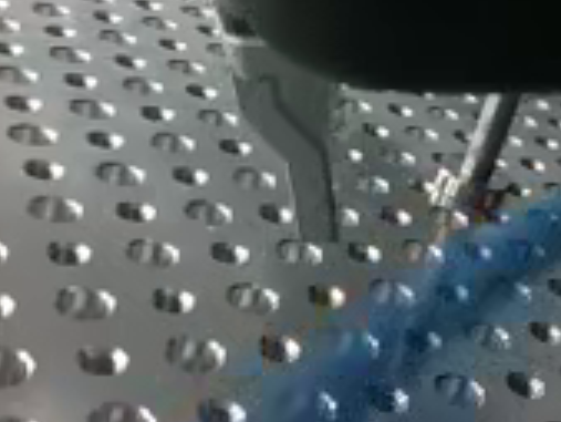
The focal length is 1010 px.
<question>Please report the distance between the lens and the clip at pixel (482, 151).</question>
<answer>0.234 meters.</answer>
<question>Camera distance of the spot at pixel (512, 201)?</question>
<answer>0.241 meters.</answer>
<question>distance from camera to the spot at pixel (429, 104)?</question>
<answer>0.285 meters.</answer>
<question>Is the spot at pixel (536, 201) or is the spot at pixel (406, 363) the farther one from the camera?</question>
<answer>The spot at pixel (536, 201).</answer>
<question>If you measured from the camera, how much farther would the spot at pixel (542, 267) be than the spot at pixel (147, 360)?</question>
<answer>0.054 meters.</answer>
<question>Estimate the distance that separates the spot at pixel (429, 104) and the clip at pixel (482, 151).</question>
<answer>0.054 meters.</answer>
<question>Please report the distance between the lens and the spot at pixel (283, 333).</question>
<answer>0.174 meters.</answer>
